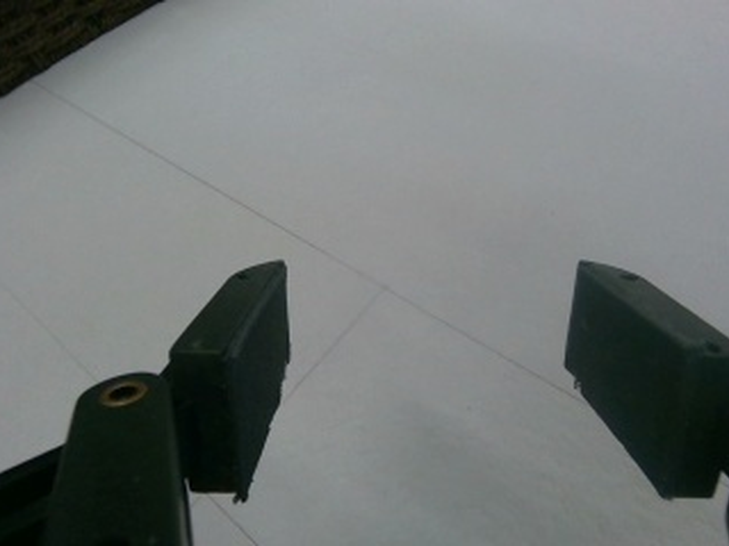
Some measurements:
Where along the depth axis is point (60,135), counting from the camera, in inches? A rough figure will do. 11 in
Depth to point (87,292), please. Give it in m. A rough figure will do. 0.21 m
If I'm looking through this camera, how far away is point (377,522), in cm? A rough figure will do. 14 cm
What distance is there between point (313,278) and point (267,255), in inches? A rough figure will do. 1 in
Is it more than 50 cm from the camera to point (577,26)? nope
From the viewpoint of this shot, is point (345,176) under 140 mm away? nope
